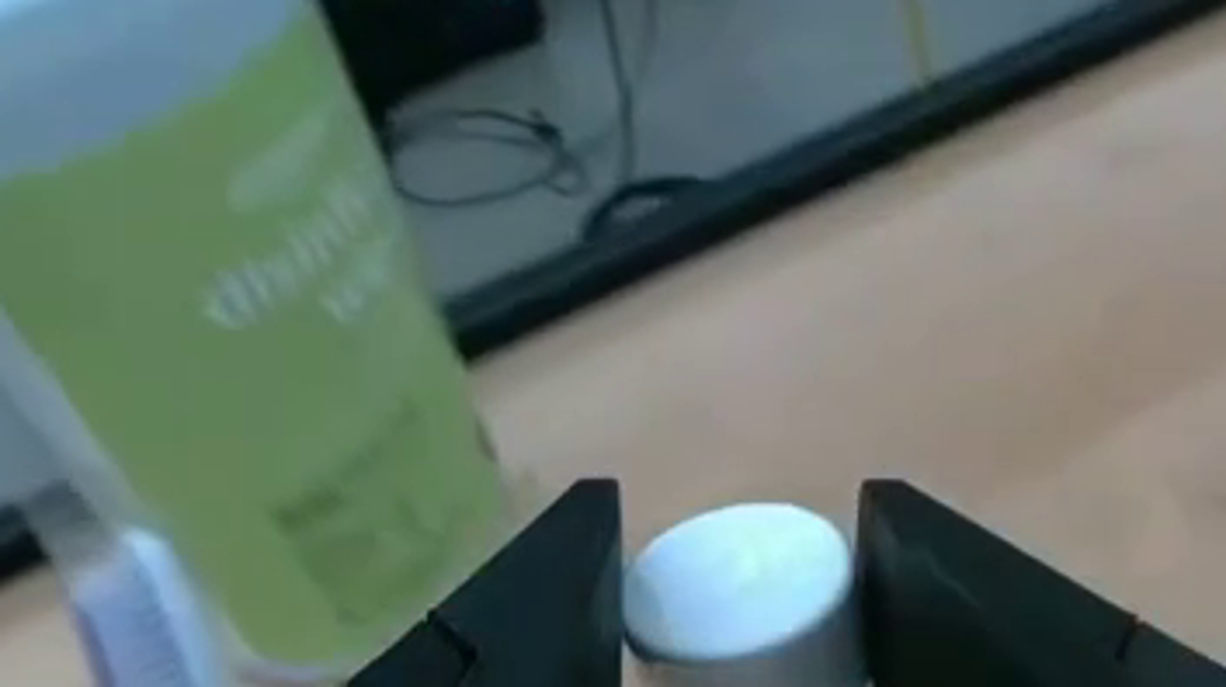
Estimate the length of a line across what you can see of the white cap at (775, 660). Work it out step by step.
Real span ≈ 1.9 cm
Endpoints: (645, 683), (861, 645)
Apparent span = √((861 − 645)² + (683 − 645)²) = 219 px
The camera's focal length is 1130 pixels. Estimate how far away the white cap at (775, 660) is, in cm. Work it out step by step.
Depth = focal length × real span ÷ apparent span = 1130 × 1.9 ÷ 219 = 9.8 cm
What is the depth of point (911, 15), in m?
2.294
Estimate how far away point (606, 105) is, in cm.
227.5
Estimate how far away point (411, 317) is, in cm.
29.2
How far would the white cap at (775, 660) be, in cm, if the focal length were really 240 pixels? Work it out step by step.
Depth = focal length × real span ÷ apparent span = 240 × 1.9 ÷ 219 = 2.1 cm
